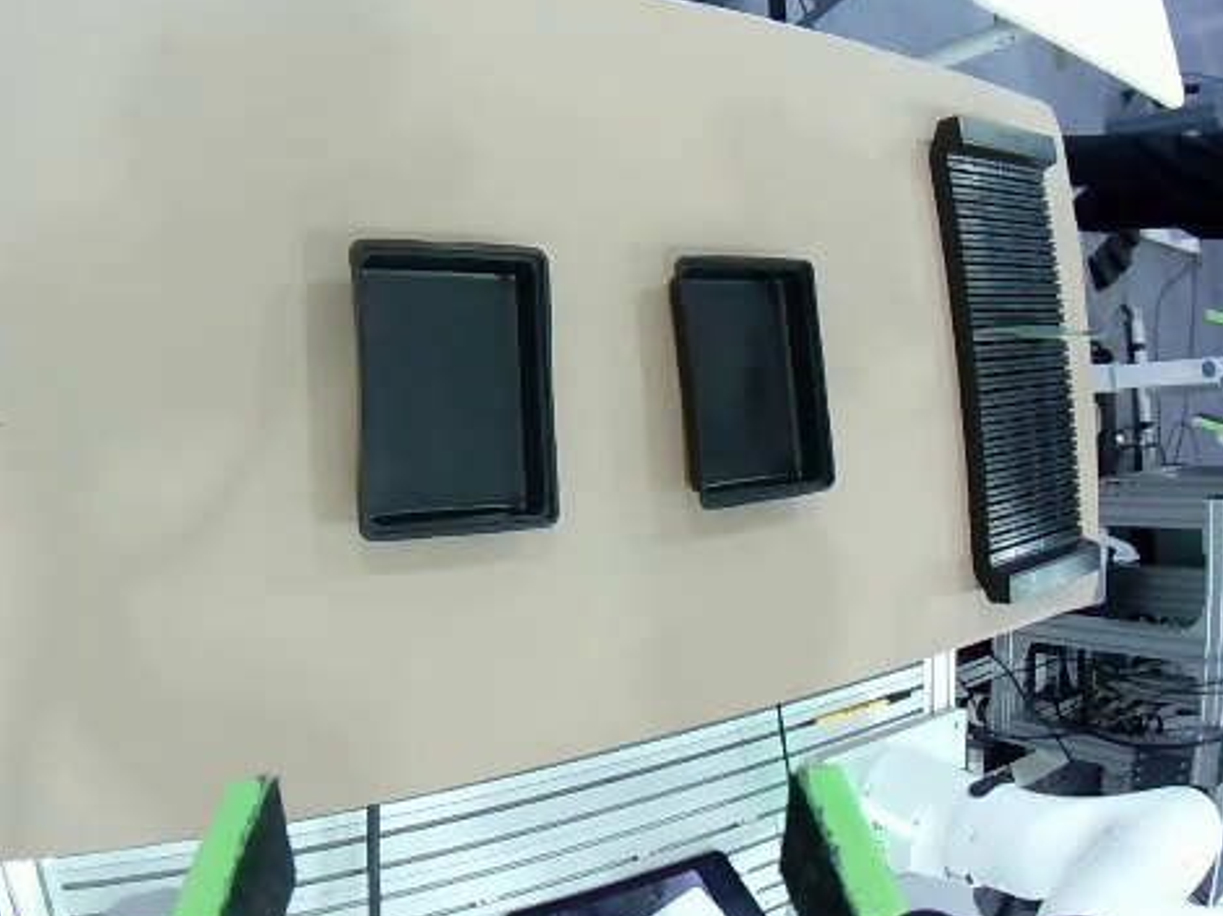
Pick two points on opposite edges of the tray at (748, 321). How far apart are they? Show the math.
Physical size ≈ 19.2 cm
Edge pixels: (741, 258), (764, 502)
Size in the image = sqrt((764 - 741)^2 + (502 - 258)^2) = 245 px
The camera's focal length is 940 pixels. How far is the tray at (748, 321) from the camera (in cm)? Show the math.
Distance = focal length * physical size / size in the image = 940 * 19.2 / 245 = 73.7 cm
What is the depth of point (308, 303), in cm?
58.3
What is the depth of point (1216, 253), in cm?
294.1
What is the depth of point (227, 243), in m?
0.56
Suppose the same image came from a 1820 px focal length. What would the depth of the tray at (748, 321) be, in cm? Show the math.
Distance = focal length * physical size / size in the image = 1820 * 19.2 / 245 = 142.6 cm
